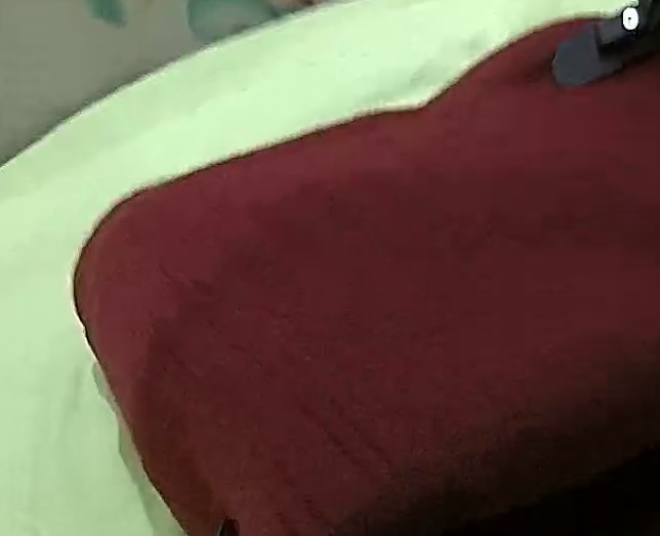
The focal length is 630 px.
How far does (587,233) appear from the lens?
125mm

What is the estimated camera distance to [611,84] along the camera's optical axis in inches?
6.75

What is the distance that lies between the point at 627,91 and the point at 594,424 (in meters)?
0.114

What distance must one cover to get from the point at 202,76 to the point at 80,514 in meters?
0.426

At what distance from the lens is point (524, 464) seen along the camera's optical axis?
90 mm

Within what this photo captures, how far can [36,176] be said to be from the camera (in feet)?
1.711

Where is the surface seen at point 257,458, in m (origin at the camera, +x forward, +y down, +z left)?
(0.095, 0.030, 0.011)

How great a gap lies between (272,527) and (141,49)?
1.930 feet

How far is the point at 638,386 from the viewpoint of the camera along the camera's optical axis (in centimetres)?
9.8

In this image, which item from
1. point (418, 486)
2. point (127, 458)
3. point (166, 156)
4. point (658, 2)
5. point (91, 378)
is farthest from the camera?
point (166, 156)

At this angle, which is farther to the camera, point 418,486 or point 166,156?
point 166,156

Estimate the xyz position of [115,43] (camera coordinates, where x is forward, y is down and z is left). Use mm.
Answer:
(574, -229, 207)

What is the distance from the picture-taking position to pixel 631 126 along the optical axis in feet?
0.505

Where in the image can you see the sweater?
(466, 326)

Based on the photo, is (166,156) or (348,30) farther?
(348,30)

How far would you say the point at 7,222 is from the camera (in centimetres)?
47.7

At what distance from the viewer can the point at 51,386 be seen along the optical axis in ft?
0.967

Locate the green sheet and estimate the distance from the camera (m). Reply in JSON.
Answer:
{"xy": [5, 510], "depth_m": 0.232}

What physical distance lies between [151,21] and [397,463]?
1.929 feet
